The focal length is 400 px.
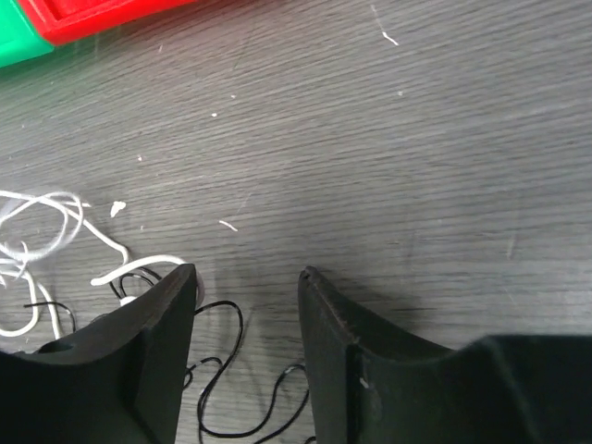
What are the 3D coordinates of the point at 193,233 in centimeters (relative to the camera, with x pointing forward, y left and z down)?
(17.3, 4.5, 0.5)

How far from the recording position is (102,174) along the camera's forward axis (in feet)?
0.644

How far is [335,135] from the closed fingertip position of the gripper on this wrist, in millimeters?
63

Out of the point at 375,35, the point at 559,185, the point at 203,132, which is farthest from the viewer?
the point at 203,132

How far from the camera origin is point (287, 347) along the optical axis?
0.152 metres

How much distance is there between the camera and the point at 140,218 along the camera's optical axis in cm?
18.5

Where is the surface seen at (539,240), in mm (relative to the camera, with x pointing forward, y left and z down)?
(129, -73, 6)

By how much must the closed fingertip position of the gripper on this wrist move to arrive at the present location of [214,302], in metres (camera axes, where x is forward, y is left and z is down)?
(0.017, 0.015, 0.014)

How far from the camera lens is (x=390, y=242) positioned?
144mm

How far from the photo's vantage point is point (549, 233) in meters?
0.128

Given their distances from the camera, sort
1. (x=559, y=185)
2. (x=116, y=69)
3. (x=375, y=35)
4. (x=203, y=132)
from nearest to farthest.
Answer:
(x=559, y=185) < (x=375, y=35) < (x=203, y=132) < (x=116, y=69)

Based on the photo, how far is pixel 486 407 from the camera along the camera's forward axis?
3.7cm

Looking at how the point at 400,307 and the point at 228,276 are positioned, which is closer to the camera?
the point at 400,307

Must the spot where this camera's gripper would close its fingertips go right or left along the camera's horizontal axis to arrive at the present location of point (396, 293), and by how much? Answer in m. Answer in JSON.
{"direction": "right", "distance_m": 0.053}

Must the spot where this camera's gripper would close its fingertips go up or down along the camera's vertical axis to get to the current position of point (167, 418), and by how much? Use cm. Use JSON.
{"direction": "down", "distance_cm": 2.8}

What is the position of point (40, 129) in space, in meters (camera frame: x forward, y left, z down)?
(0.218, 0.149, -0.054)

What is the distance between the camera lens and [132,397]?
0.218 feet

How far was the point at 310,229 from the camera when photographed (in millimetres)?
155

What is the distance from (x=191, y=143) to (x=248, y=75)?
0.039m

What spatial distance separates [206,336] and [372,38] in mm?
135

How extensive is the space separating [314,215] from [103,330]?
0.298ft

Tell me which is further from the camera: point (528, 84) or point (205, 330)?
point (205, 330)

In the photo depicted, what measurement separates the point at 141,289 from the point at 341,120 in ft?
0.381

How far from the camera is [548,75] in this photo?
0.133m

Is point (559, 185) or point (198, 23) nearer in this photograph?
point (559, 185)

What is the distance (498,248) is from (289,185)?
0.246 feet

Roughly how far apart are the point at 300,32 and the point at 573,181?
11.1 centimetres
